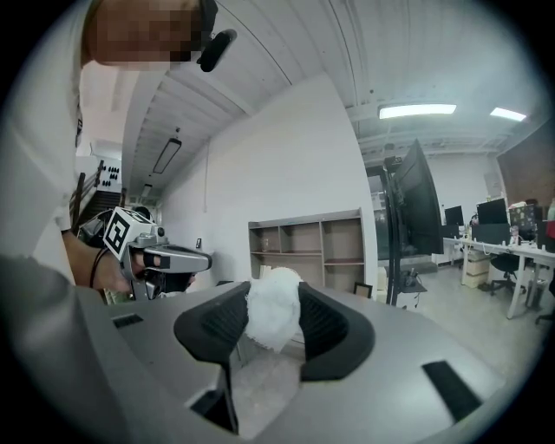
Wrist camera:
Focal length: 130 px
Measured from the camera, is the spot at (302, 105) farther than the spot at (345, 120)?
Yes
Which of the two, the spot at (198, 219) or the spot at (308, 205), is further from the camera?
The spot at (198, 219)
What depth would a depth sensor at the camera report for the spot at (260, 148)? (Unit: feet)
~4.2 feet
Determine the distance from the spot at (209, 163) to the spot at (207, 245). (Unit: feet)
~4.2 feet
